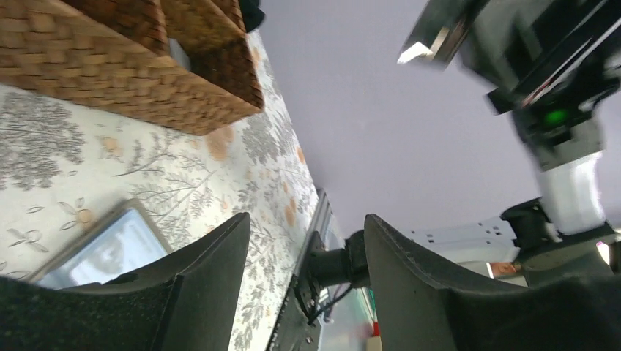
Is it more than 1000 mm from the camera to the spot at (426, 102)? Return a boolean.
false
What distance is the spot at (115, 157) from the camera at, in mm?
Roughly 235 mm from the viewpoint.
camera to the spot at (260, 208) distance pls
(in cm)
I'd say 45.2 cm.
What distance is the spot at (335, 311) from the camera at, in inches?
I'd say 25.2 in.
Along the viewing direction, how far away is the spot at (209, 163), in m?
Its depth is about 0.357 m.
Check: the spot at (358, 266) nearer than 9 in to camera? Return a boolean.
false
